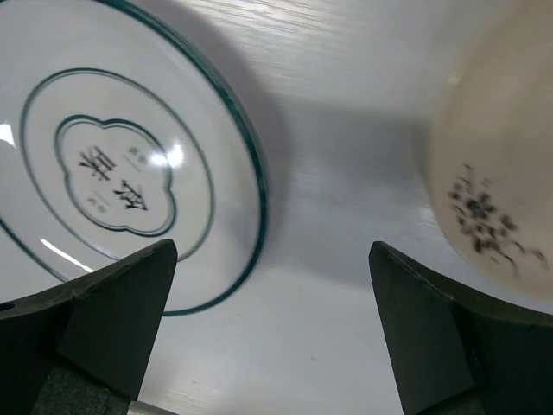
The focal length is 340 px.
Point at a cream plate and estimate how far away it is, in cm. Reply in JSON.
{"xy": [492, 173], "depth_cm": 14.5}
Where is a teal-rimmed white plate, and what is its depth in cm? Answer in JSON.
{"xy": [112, 164], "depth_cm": 18.1}
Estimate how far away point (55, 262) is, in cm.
21.3
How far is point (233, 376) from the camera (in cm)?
26.6
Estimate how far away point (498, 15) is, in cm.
11.7
